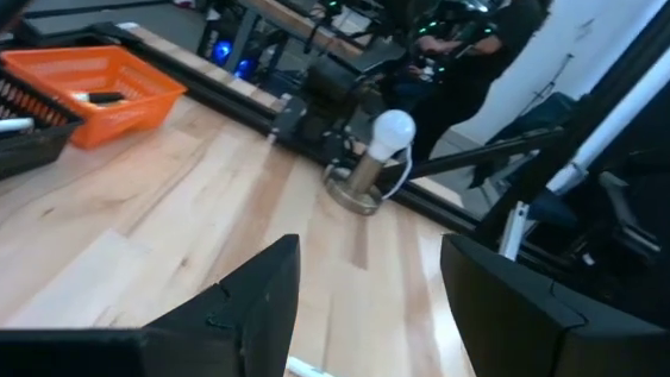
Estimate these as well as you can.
What is the depth value of the surface at <563, 44> (cm)? Tell me briefly.
Depth: 373.3 cm.
Which is nearer in depth, the surface at <501, 264> or the surface at <280, 206>? Tell me briefly.
Looks like the surface at <501, 264>.
What is the distance between the camera and the surface at <50, 280> (cm)? Tell me briefly.
It's about 28.1 cm away.
Is the surface at <235, 148> more in the foreground than the surface at <606, 309>?
Nope
How far does the surface at <632, 121> lie from the point of view of this shot (cm)? Tell me briefly.
Depth: 255.6 cm.
What's the 3D distance the surface at <632, 121> to the surface at <280, 206> (cm)? Tell me briefly.
Best guess: 296.9 cm.
